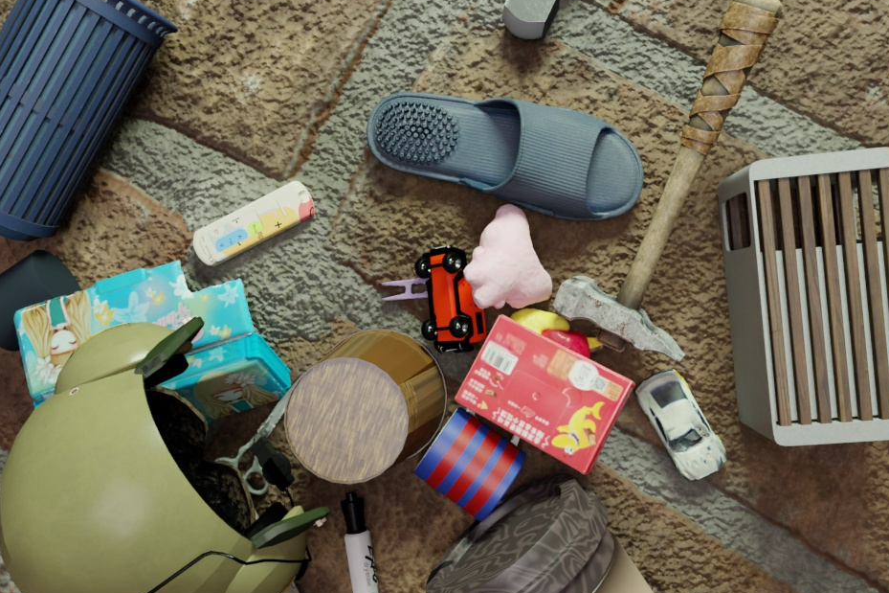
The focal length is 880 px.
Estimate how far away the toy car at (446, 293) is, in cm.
82.0
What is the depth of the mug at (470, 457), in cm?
81.3
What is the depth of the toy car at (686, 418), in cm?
80.4
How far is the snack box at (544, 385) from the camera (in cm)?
76.8
